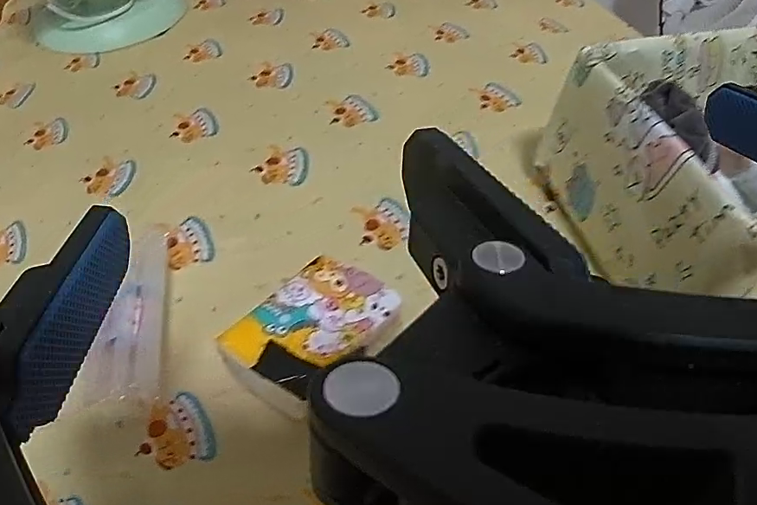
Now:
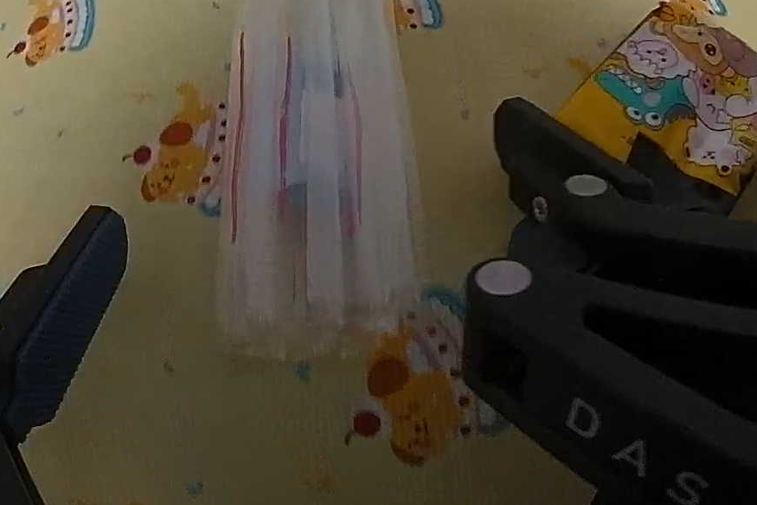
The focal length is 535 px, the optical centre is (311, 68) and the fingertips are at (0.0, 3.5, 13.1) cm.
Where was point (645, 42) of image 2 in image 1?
[293, 284]
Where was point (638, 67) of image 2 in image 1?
[282, 300]
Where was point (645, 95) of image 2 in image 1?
[281, 317]
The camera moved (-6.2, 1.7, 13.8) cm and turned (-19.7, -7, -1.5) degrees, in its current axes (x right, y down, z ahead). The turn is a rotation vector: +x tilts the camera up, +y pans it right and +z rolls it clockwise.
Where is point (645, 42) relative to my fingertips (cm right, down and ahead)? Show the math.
In image 1: (293, 284)
Lens distortion: too large to triangulate
Depth by eye ~ 12.1 cm
Right of the camera ~ 8.8 cm
Down from the camera ~ -0.7 cm
From the fingertips = (right, down, depth) - fingertips = (8.8, -0.7, 12.1) - (0.0, 3.5, 13.1) = (8.8, -4.2, -1.0) cm
Between the fingers? no
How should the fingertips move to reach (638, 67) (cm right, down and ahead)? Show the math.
In image 1: (282, 300)
Lens distortion: too large to triangulate
Depth by eye ~ 11.6 cm
Right of the camera ~ 8.2 cm
Down from the camera ~ 0.0 cm
From the fingertips = (right, down, depth) - fingertips = (8.2, 0.0, 11.6) - (0.0, 3.5, 13.1) = (8.2, -3.5, -1.5) cm
Between the fingers? no
